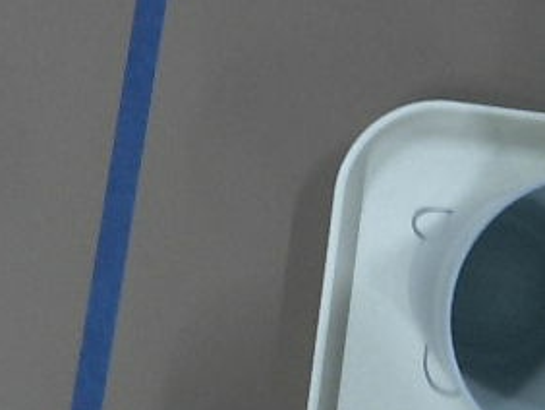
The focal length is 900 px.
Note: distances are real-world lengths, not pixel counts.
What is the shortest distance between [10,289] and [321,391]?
106 mm

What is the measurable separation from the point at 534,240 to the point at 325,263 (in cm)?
7.2

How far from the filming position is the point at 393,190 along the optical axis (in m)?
0.30

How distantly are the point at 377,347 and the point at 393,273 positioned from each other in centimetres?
2.5

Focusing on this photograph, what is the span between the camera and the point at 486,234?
305 mm

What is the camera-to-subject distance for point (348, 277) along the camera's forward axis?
0.30 metres

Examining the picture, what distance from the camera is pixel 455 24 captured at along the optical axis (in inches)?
12.05

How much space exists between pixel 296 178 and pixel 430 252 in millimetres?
51

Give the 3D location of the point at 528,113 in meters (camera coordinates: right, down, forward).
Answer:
(0.085, -0.031, 0.297)

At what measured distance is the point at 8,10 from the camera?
0.29 metres

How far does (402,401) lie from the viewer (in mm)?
306

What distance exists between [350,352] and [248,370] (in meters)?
0.04

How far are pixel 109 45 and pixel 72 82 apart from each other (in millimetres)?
17

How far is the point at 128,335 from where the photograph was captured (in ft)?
0.98

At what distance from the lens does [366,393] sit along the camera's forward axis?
30.4cm

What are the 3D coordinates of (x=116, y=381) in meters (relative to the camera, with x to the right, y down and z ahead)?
(-0.051, 0.058, 0.298)

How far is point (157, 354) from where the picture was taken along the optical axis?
29.9cm

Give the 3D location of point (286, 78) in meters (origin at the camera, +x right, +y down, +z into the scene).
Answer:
(0.005, -0.043, 0.301)
